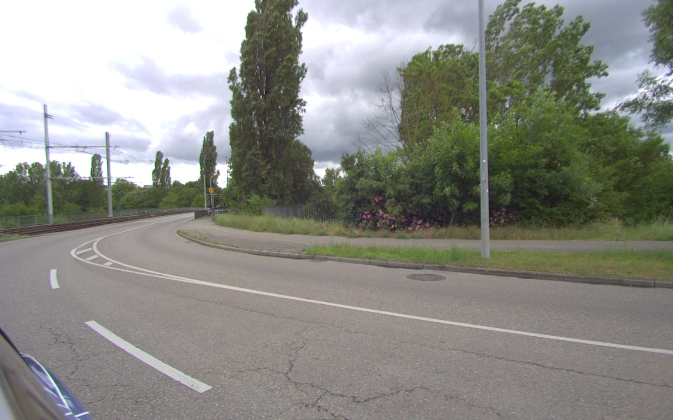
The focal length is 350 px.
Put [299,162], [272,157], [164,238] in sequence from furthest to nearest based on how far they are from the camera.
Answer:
1. [299,162]
2. [272,157]
3. [164,238]

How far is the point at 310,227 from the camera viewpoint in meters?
18.0

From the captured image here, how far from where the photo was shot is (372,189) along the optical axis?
17100 mm

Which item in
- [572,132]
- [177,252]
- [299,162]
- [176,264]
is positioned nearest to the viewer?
[176,264]

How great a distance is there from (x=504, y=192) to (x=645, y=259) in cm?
614

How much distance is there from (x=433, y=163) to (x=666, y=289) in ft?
34.6

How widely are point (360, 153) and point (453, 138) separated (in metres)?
4.92

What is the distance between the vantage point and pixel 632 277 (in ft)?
22.9

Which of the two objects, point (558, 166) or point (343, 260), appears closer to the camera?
point (343, 260)

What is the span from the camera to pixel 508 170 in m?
16.4

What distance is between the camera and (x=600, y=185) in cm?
1492

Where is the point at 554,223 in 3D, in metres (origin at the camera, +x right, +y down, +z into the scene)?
(9.90, 0.63, 15.51)

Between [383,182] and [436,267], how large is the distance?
25.6 feet

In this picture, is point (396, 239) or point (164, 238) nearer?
point (396, 239)

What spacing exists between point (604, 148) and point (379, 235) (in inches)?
1003

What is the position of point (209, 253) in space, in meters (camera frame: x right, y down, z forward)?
(-4.40, 1.57, 12.61)

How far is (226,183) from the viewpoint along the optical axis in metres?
48.1

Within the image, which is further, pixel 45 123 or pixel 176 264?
pixel 45 123

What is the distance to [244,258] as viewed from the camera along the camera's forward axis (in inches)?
441

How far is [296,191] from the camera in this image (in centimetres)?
4039

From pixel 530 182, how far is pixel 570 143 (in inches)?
81.3

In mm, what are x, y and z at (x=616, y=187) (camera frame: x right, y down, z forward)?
(14786, -1073, 18133)

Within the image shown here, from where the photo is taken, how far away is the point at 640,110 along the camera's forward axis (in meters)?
9.88
